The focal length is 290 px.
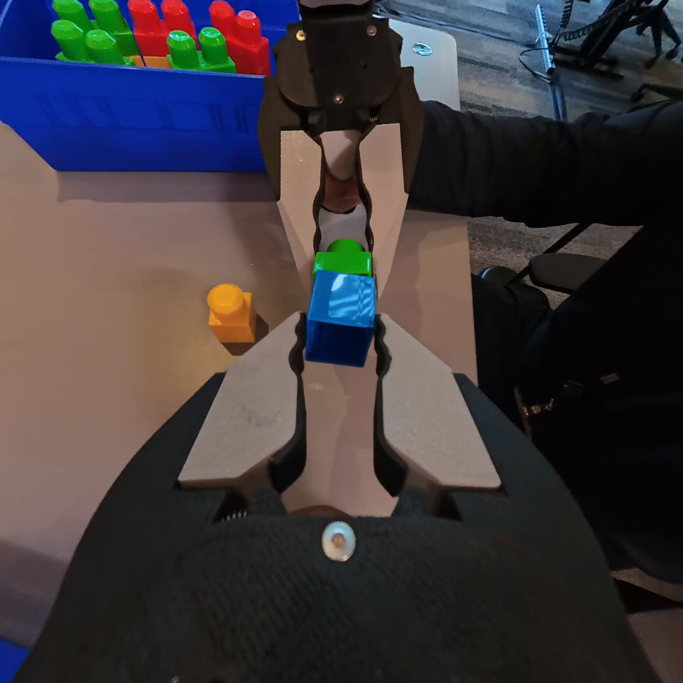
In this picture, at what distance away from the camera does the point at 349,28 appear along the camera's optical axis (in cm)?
16.3

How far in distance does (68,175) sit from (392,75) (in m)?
0.35

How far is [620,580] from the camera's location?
0.49 m

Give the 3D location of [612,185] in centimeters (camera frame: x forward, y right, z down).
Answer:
(32.4, 30.6, -17.6)

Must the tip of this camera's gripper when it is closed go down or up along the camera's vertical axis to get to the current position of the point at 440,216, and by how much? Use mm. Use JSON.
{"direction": "up", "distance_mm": 142}

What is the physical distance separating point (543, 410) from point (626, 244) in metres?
0.23

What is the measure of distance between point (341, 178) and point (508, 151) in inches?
9.24

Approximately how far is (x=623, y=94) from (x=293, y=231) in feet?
10.76

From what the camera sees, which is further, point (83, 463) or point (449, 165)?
point (449, 165)

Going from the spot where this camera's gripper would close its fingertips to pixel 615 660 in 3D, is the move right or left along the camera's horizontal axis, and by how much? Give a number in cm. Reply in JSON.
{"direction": "right", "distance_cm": 3.9}

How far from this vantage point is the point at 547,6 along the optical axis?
243.4 cm

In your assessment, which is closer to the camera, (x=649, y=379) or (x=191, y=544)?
(x=191, y=544)

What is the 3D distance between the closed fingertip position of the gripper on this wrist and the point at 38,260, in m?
0.31

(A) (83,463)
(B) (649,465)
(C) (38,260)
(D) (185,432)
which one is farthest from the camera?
(B) (649,465)

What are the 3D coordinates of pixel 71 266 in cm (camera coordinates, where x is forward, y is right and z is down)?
(26.9, -25.4, -7.1)

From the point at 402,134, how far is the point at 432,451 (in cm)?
17.7

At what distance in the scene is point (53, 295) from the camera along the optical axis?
25.7 centimetres

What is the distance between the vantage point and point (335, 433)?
9.70 inches

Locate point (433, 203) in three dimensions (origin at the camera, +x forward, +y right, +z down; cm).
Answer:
(34.4, 11.0, -16.5)

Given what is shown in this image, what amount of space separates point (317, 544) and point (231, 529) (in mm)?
16

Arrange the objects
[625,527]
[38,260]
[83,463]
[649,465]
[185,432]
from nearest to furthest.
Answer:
[185,432], [83,463], [38,260], [649,465], [625,527]

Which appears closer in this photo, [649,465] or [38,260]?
[38,260]

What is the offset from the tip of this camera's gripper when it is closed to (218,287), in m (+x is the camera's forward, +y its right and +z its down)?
(0.065, -0.093, -0.026)

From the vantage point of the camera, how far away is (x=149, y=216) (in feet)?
0.99

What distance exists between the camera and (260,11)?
352 millimetres

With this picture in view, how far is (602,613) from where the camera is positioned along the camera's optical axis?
45 mm

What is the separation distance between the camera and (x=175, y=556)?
0.05m
